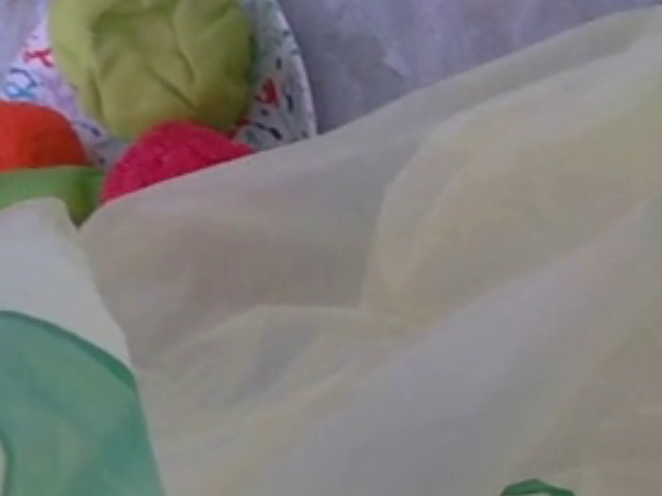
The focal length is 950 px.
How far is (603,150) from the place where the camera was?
0.24m

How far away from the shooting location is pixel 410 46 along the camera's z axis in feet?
1.05

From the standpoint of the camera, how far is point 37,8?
0.51 meters

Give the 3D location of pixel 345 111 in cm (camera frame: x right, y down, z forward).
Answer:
(0.6, -4.6, 33.7)

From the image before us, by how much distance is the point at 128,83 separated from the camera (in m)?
0.33

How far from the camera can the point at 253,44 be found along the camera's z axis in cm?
36.4

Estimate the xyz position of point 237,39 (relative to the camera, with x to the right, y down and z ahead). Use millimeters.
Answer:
(-31, -71, 346)

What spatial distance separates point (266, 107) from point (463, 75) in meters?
0.10

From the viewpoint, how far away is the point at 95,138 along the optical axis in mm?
440

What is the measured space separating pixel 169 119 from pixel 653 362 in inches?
7.85

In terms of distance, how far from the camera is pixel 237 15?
0.35 metres

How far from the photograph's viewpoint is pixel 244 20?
352 mm

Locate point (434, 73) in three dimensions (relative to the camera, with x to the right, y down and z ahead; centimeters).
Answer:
(3.4, -5.6, 31.0)

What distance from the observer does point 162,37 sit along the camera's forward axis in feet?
1.09

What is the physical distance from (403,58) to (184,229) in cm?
10.0
